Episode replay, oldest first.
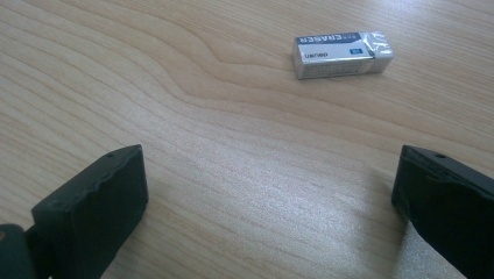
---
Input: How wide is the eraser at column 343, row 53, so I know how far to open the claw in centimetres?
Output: 2cm
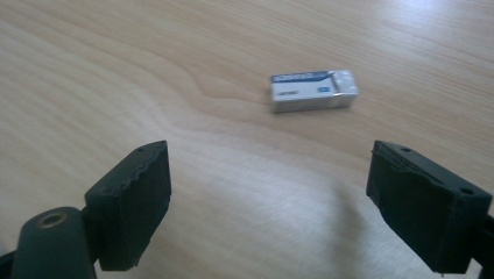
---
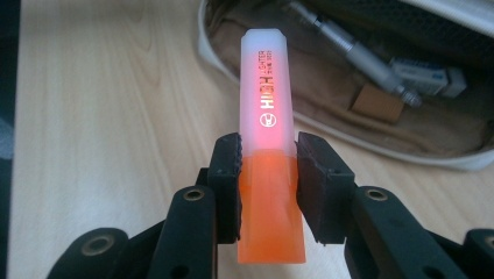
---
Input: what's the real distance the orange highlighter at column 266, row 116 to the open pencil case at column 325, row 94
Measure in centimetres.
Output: 9cm
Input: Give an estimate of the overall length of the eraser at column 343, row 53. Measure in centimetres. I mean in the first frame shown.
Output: 4cm
